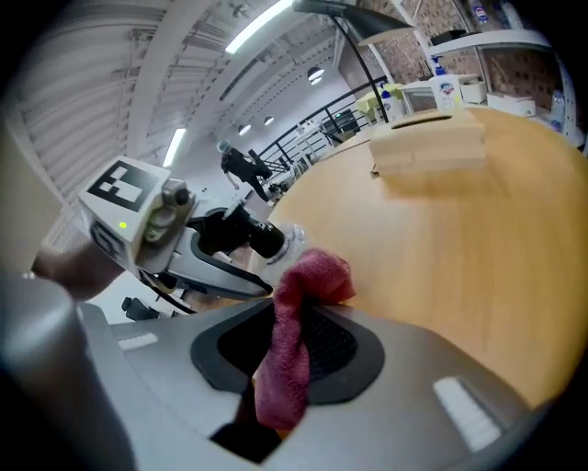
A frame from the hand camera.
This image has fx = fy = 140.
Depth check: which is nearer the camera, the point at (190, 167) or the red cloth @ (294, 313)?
The red cloth @ (294, 313)
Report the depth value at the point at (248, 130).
13 feet
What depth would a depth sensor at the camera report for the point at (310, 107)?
11 feet
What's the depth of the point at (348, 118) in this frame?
8 feet
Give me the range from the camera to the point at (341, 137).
7 feet
